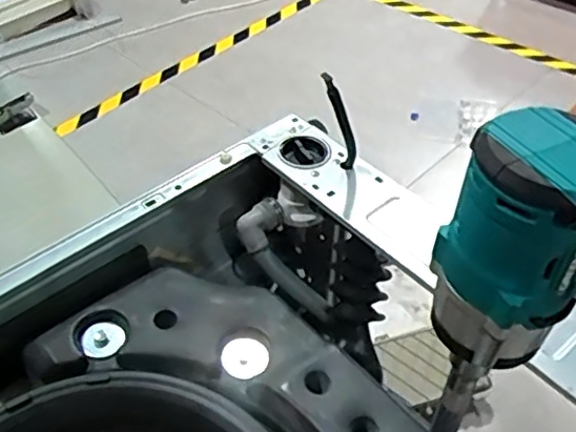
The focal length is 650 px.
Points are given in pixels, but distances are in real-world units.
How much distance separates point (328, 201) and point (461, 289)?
1.321ft

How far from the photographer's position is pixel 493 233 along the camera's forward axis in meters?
0.272

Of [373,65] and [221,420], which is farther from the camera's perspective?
[373,65]

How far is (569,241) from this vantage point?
0.259 meters

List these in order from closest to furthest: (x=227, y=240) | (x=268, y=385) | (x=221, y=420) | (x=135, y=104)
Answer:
(x=221, y=420)
(x=268, y=385)
(x=227, y=240)
(x=135, y=104)

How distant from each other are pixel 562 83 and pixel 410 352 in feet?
3.226

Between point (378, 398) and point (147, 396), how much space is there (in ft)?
0.683

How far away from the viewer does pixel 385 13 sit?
200.4cm

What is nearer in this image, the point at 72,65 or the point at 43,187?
the point at 43,187

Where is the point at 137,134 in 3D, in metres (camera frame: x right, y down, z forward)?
(-0.396, -0.215, 1.662)

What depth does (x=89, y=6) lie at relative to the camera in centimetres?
203.3

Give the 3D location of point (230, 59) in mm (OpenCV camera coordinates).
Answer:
(-169, -461, 1870)

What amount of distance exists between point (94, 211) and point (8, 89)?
0.491 meters

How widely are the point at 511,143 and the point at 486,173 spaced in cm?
1.7

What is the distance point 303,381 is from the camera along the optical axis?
2.010 ft

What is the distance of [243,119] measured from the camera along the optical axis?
176.2 centimetres

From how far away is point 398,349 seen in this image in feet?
3.556

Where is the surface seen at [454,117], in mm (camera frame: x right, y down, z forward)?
(415, -249, 1639)

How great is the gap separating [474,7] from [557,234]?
6.241ft

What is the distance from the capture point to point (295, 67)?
6.162 ft

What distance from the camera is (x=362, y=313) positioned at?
2.492ft

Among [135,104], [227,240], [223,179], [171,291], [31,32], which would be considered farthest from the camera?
[31,32]

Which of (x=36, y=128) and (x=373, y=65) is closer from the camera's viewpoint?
(x=36, y=128)
